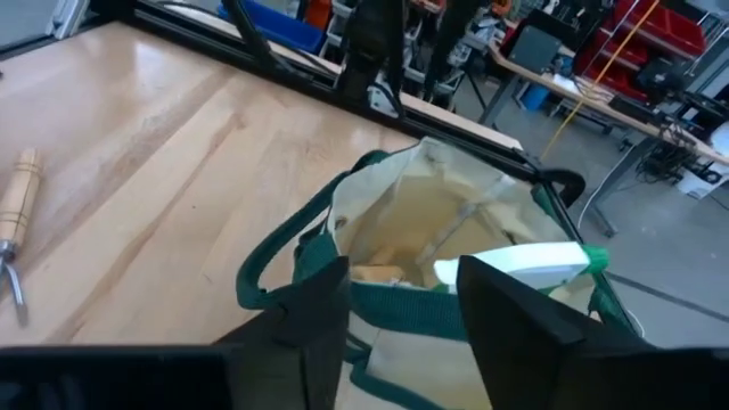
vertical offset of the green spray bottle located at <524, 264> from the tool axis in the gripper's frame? 1.0 inches down.
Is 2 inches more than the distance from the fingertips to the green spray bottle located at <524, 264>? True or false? False.
